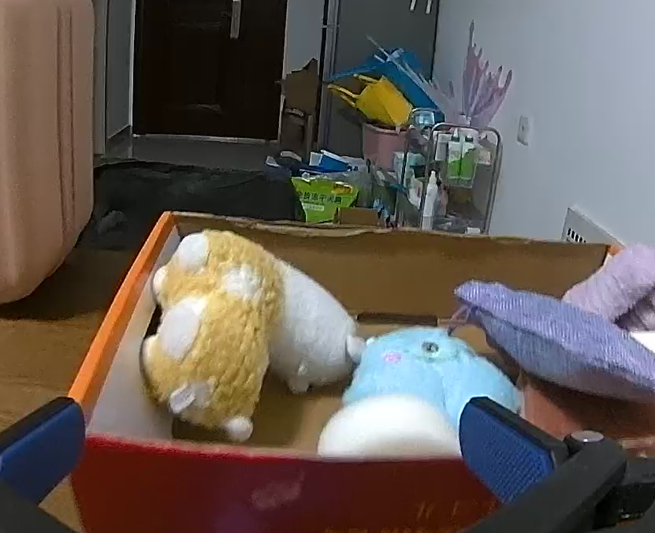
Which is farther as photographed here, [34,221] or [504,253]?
[504,253]

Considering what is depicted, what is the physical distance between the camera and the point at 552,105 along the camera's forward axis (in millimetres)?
1542

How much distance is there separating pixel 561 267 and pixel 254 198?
80.9 centimetres

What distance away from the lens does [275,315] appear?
11.36 inches

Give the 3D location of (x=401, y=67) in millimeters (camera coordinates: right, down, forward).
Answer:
(317, -822, 2346)

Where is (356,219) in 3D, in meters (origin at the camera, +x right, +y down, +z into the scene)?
(0.114, -0.181, 2.284)

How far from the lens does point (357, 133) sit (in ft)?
9.392

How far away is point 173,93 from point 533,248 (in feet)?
14.788

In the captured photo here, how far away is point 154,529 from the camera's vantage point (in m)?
0.188

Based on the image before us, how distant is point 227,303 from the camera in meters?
0.264

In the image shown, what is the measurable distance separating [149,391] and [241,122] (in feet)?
15.019

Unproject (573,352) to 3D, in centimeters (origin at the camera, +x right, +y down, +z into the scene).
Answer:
(10.6, 3.7, 23.7)

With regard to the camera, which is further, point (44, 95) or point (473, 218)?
point (473, 218)

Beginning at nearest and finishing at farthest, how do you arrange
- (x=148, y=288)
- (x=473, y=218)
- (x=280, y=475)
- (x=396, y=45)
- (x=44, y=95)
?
(x=280, y=475), (x=148, y=288), (x=44, y=95), (x=473, y=218), (x=396, y=45)

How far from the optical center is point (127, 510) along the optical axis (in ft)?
0.601

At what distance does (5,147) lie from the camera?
1.016 feet

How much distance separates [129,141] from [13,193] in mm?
4329

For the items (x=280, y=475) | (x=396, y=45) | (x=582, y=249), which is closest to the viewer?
(x=280, y=475)

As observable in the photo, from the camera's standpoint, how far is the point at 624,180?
1.186 m

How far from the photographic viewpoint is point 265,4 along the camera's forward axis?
4251 mm

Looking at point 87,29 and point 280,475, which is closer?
point 280,475

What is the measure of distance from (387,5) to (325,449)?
2.837 metres

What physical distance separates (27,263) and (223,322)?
0.176 meters
